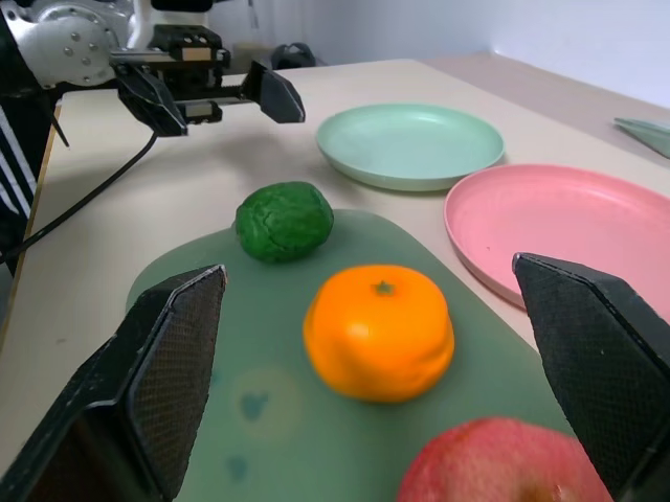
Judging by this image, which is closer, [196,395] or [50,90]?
[196,395]

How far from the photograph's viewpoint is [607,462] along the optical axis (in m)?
0.07

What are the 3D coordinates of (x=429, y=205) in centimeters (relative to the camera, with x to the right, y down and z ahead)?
(8.9, -4.1, 37.1)

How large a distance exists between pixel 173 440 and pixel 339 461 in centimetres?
14.3

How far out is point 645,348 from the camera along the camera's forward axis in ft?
0.20

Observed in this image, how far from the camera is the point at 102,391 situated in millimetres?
57

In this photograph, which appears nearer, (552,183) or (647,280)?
(647,280)

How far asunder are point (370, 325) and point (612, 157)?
1.356 ft

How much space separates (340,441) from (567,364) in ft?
0.47

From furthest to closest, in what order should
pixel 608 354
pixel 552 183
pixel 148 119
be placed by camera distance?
pixel 552 183 > pixel 148 119 > pixel 608 354

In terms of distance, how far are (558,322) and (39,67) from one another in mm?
352

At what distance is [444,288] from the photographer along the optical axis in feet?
0.93

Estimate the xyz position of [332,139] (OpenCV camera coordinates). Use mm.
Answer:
(3, -126, 467)

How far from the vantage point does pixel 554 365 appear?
0.09m

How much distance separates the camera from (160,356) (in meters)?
0.07

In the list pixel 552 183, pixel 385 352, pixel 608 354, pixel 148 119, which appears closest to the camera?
pixel 608 354

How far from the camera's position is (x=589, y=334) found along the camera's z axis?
73 millimetres

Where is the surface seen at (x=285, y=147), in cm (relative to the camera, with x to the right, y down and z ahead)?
(-5.1, -11.7, 47.1)

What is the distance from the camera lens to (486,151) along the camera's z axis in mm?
439

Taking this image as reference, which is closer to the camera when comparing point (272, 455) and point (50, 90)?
point (272, 455)

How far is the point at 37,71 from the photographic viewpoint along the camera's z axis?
0.29 metres

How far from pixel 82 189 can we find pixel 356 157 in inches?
10.88

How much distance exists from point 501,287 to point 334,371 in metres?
0.13
